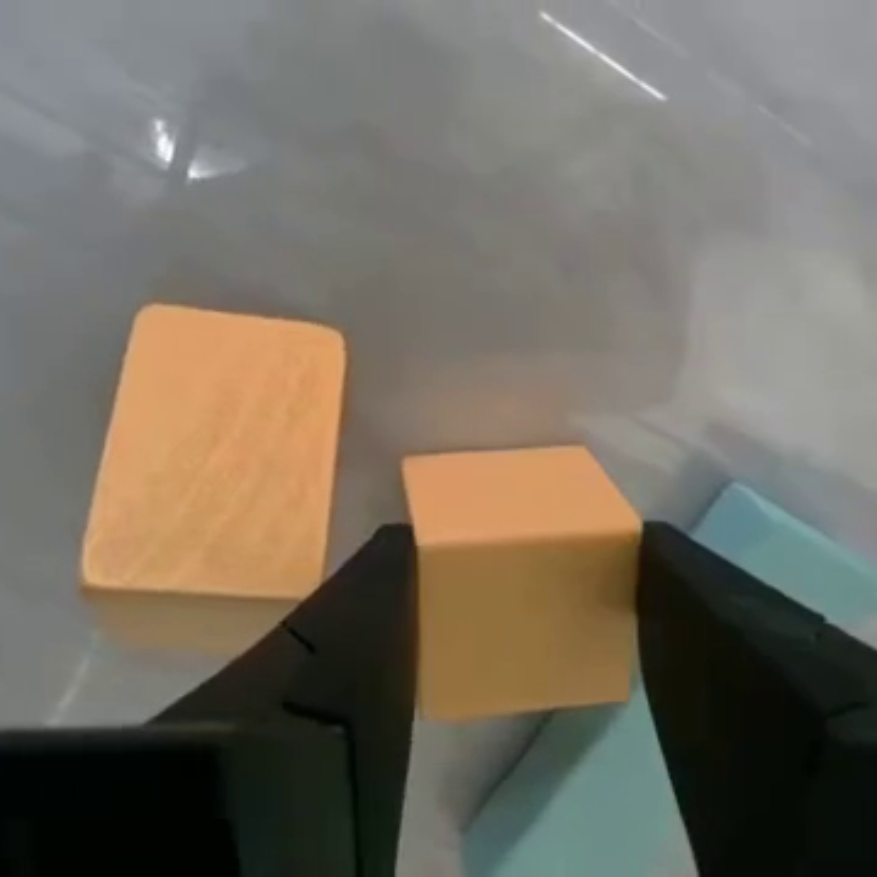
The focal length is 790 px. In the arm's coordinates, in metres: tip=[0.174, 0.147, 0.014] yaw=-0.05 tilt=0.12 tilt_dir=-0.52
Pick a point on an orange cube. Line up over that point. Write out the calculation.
Orange cube: at (522, 581)
Spot straight below the gripper: (545, 570)
Gap right in the picture ≈ -0.004 m
Gap up in the picture ≈ 0.005 m
Picture right, in the arm's axes = (cos(yaw), sin(yaw)) = (cos(-0.05), sin(-0.05)) = (0.999, -0.050)
Picture up, in the arm's axes = (-sin(yaw), cos(yaw)) = (0.050, 0.999)
Move = gap right * picture right + gap up * picture up = -0.004 * (0.999, -0.050) + 0.005 * (0.050, 0.999) = (-0.004, 0.005) m
Goal = tip + move = (0.174, 0.147) + (-0.004, 0.005) = (0.170, 0.152) m
Length of the move = sqrt((-0.004)^2 + 0.005^2) = 0.006 m
Lined up already (within 0.02 m)? 0.006 < 0.02, so yes
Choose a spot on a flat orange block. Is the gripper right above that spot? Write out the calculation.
Flat orange block: at (215, 451)
Spot straight below the gripper: (545, 570)
Gap right in the picture ≈ -0.043 m
Gap up in the picture ≈ 0.018 m
Picture right, in the arm's axes = (cos(yaw), sin(yaw)) = (cos(-0.05), sin(-0.05)) = (0.999, -0.050)
Picture up, in the arm's axes = (-sin(yaw), cos(yaw)) = (0.050, 0.999)
Move = gap right * picture right + gap up * picture up = -0.043 * (0.999, -0.050) + 0.018 * (0.050, 0.999) = (-0.042, 0.020) m
Goal = tip + move = (0.174, 0.147) + (-0.042, 0.020) = (0.132, 0.167) m
Length of the move = sqrt((-0.042)^2 + 0.020^2) = 0.047 m
Lined up (within 0.02 m)? 0.047 >= 0.02, so no
